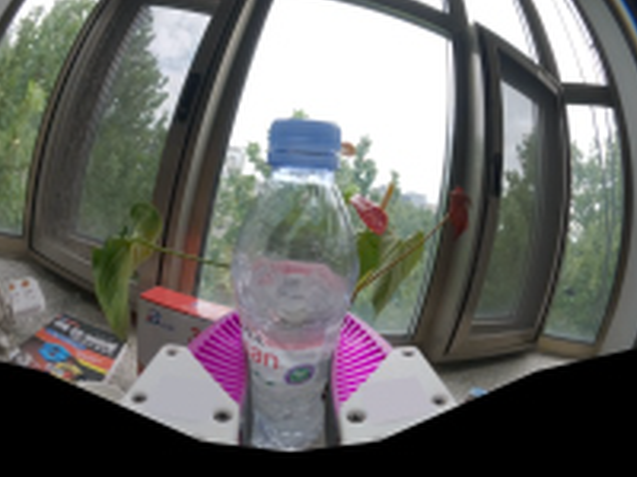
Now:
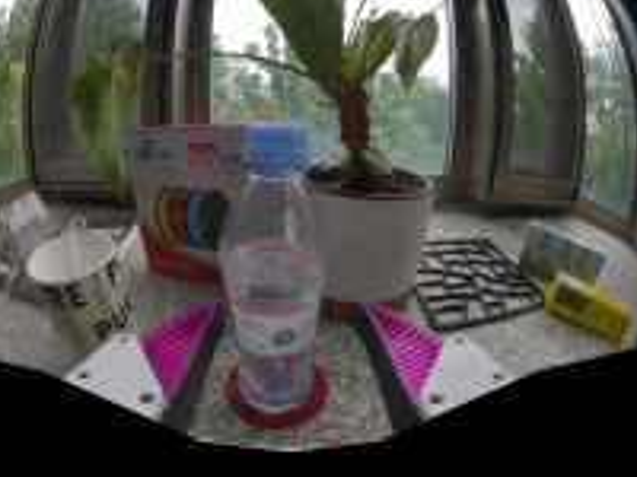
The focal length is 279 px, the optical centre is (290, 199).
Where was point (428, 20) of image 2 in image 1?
[415, 244]
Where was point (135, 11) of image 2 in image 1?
[154, 127]
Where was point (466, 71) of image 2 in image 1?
[447, 245]
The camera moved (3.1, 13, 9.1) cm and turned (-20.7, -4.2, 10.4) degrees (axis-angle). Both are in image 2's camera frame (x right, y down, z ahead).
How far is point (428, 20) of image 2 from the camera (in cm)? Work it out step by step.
Same point in image 1: (415, 244)
Lens distortion: too large to triangulate
Depth by eye ≈ 28.1 cm
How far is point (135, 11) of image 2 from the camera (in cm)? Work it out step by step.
Same point in image 1: (154, 127)
Lens distortion: too large to triangulate
Depth by eye ≈ 50.8 cm
